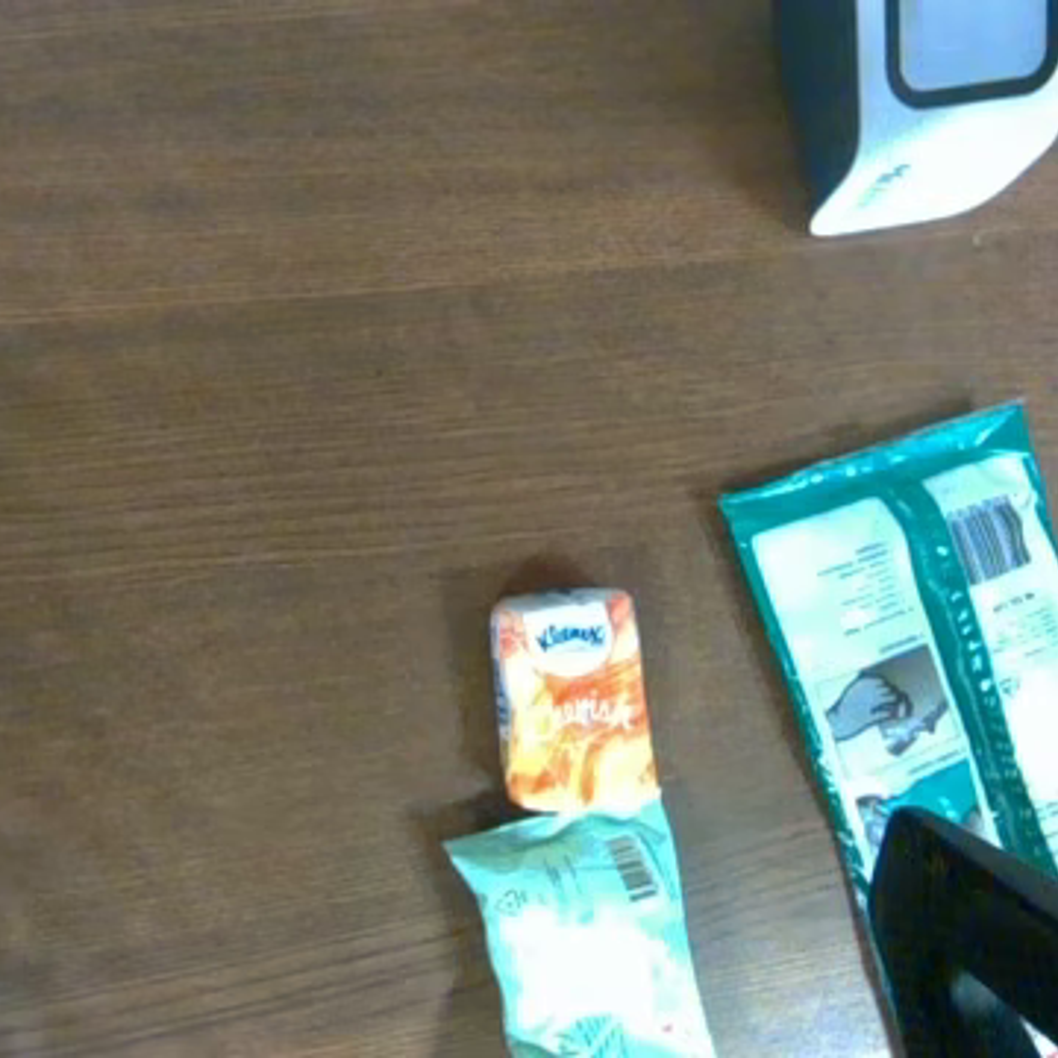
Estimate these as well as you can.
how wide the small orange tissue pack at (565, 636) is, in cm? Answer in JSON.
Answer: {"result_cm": 5}
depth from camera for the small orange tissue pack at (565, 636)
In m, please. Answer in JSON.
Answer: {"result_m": 0.35}
